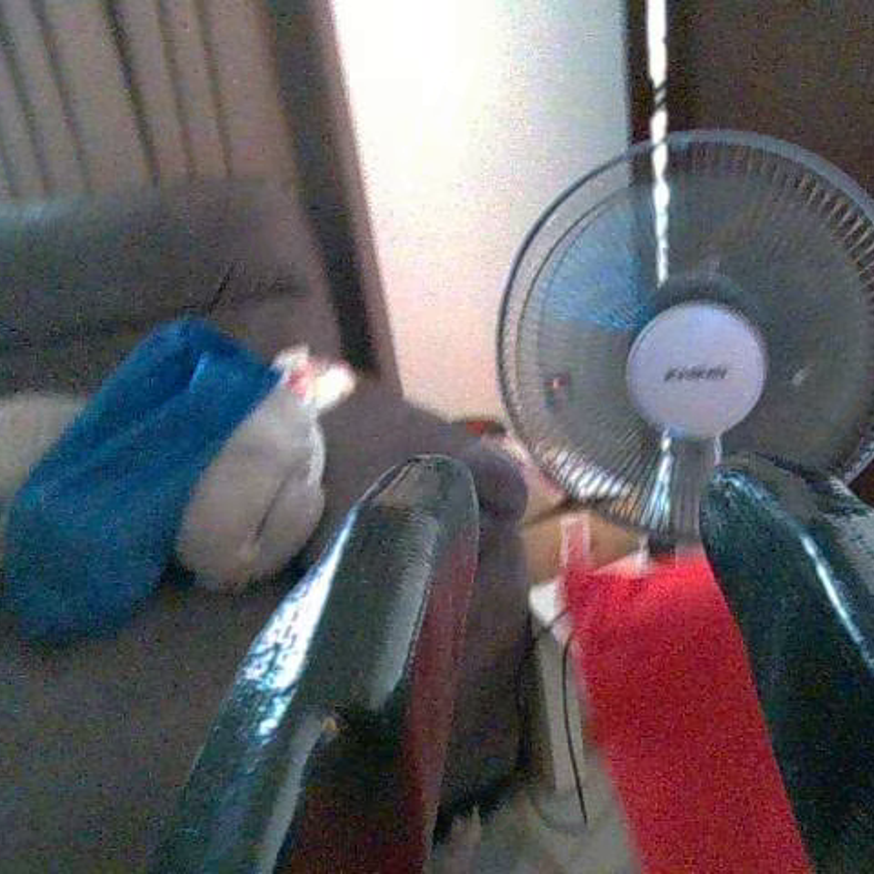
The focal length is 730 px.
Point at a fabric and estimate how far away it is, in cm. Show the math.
Location: (88, 477)
Edges: (29, 636), (212, 328)
Span in the image = sqrt((212 - 29)^2 + (636 - 328)^2) = 358 px
Physical span: about 42.0 cm
Depth = focal length * physical span / span in the image = 730 * 42.0 / 358 = 85.6 cm
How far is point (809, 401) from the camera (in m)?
0.63
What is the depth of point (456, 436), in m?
0.98
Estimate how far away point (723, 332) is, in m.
0.56
